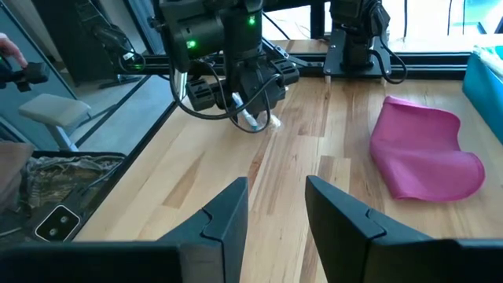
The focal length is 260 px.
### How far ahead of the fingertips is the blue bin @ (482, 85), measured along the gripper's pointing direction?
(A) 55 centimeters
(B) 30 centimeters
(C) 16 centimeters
B

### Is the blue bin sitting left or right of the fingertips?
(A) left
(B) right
B

